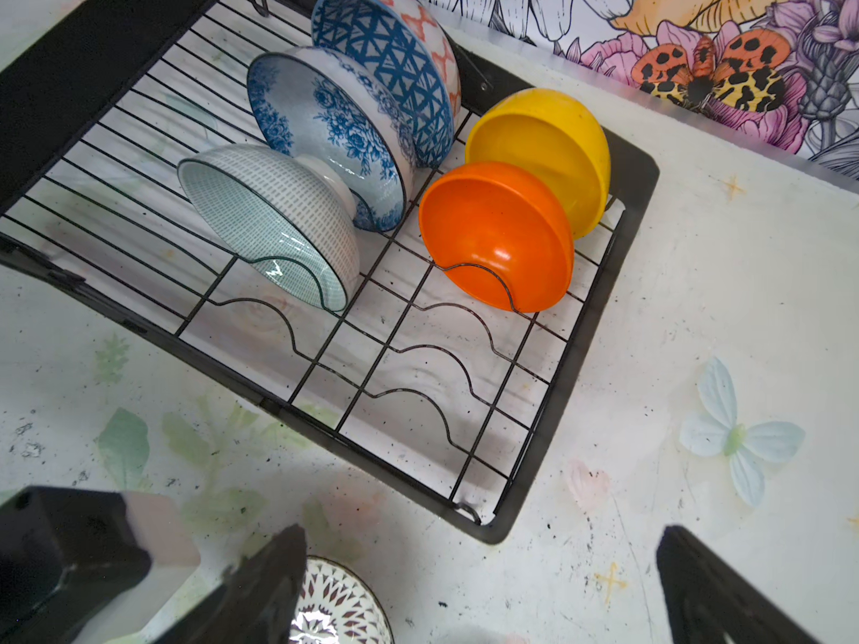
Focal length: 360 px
The forward distance from the fingertips along the tool axis to the plain yellow bowl at (541,132) is 21.5 cm.
To face the blue geometric bowl at (358,28) head-on, the arm should shift in its camera frame up.
In the eye-in-hand camera, the up/down gap between the gripper's aim and the plain yellow bowl at (541,132) is 9.6 cm up.
Measured left/right from the fingertips, the glossy plain orange bowl at (490,213) sits 0.9 cm to the right.
To be level with the white-and-blue floral bowl at (326,112), the gripper must still advance 25.3 cm.
Depth-wise, along the approach, the blue geometric bowl at (358,28) lies in front of the fingers by 21.9 cm.
Only counting the approach direction, the glossy plain orange bowl at (490,213) is forward of the fingertip plane by 20.7 cm.
I need to move sideways to line up with the plain yellow bowl at (541,132), and the move is 4.3 cm to the right.
